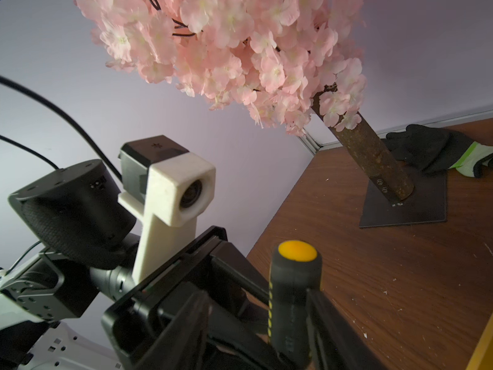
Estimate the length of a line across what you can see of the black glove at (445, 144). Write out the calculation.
True size ≈ 7.3 cm
Edges: (442, 170), (448, 129)
Apparent size = √((448 - 442)² + (170 - 129)²) = 41 px
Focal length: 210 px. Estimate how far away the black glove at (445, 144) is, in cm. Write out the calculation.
Depth = focal length · true size / apparent size = 210 · 7.3 / 41 = 37.4 cm
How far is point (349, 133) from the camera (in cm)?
34.6
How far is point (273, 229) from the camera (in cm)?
72.9
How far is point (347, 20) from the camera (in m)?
0.231
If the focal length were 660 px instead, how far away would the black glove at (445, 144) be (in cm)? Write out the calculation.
Depth = focal length · true size / apparent size = 660 · 7.3 / 41 = 117.5 cm
